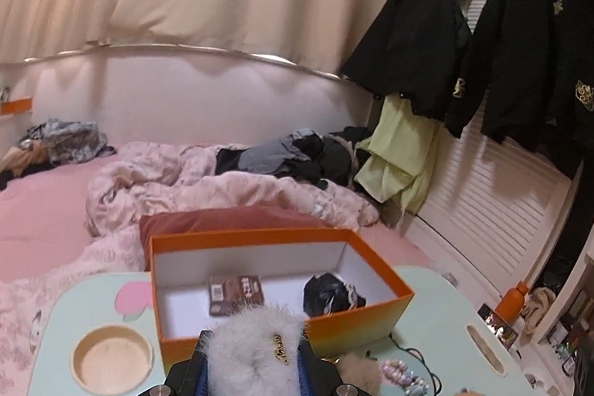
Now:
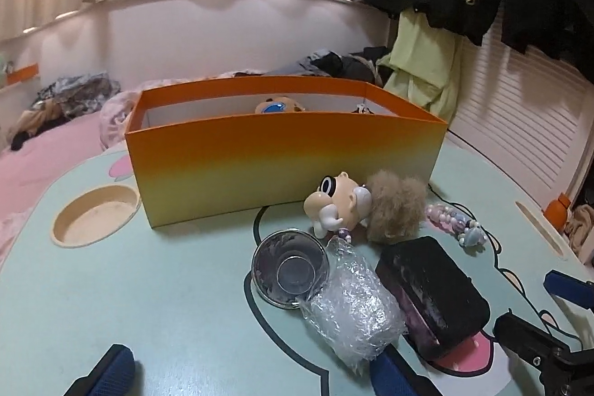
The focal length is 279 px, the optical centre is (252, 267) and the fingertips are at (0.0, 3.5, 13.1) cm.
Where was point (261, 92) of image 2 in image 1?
[258, 243]
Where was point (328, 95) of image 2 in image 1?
[315, 244]
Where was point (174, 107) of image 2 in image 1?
[181, 255]
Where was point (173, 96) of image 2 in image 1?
[181, 243]
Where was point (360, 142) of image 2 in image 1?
[340, 329]
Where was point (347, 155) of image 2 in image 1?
[329, 338]
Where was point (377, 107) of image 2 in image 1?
[354, 256]
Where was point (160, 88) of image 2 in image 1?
[171, 232]
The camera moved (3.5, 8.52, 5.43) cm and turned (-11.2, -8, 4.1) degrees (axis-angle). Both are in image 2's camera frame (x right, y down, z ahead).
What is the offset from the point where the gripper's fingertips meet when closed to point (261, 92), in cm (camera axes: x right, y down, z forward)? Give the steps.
Same point in image 1: (258, 243)
Lens distortion: too large to triangulate
Depth ≈ 23.3 cm
Right of the camera ≈ 0.8 cm
Down from the camera ≈ -17.0 cm
Offset = (right, down, depth) - fingertips = (0.8, -17.0, 23.3) - (0.0, 3.5, 13.1) = (0.8, -20.5, 10.2) cm
Between the fingers? no
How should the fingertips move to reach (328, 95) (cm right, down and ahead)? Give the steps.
Same point in image 1: (315, 244)
Lens distortion: too large to triangulate
Depth ≈ 24.8 cm
Right of the camera ≈ 8.0 cm
Down from the camera ≈ -18.2 cm
Offset = (right, down, depth) - fingertips = (8.0, -18.2, 24.8) - (0.0, 3.5, 13.1) = (8.0, -21.7, 11.7) cm
Between the fingers? no
